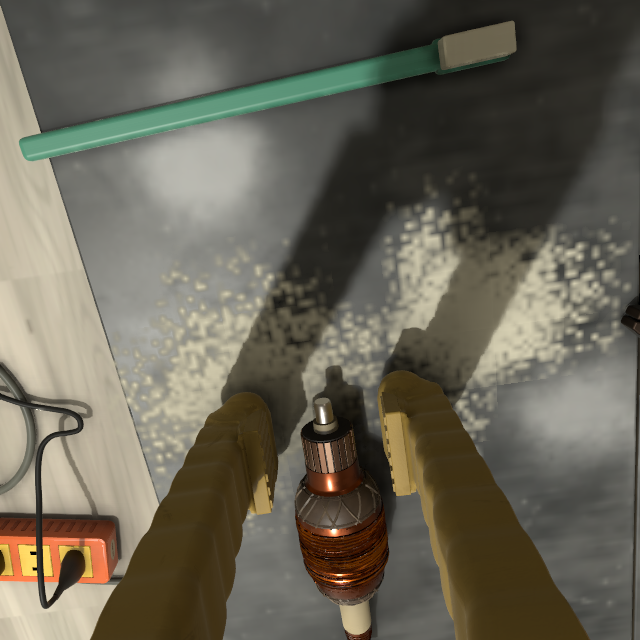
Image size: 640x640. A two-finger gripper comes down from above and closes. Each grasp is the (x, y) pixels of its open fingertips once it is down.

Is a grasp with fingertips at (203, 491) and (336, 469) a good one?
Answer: No

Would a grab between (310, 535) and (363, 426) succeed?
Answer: No

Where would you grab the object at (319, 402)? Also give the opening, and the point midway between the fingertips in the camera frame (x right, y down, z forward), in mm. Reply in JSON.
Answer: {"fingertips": [[269, 494], [403, 471]], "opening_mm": 62, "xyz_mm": [7, 74, 241]}

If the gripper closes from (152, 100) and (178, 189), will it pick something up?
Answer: No

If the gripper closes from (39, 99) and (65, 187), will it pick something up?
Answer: No

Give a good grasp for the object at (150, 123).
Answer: [[250, 51], [270, 142]]

